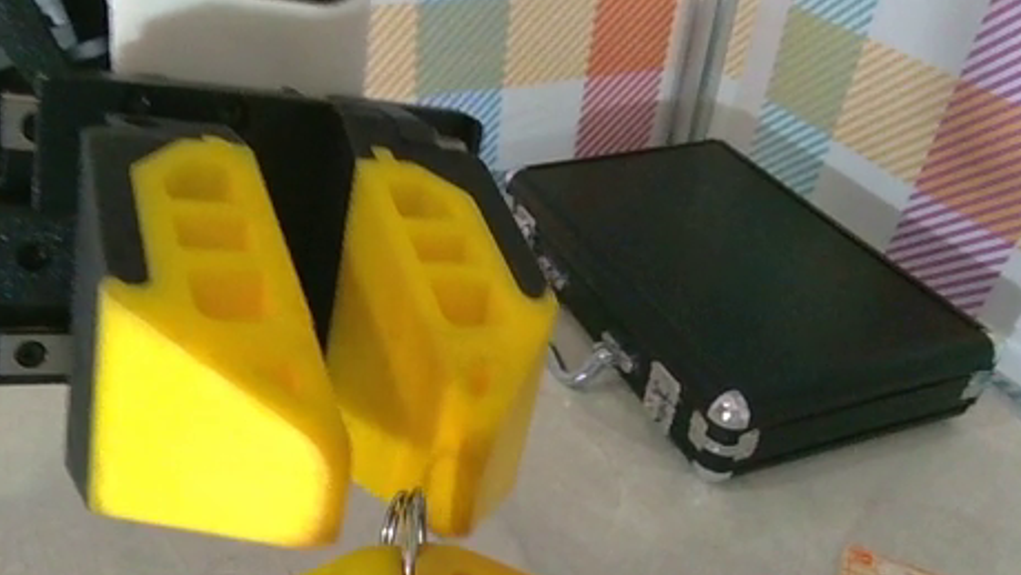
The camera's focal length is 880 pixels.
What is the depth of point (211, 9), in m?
0.157
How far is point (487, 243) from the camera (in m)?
0.139
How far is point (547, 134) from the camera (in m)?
0.861
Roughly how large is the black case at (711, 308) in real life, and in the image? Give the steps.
Actual size ≈ 30.9 cm
Endpoints: (519, 171), (886, 432)
Size in the image = √((886 - 519)² + (432 - 171)²) = 450 px
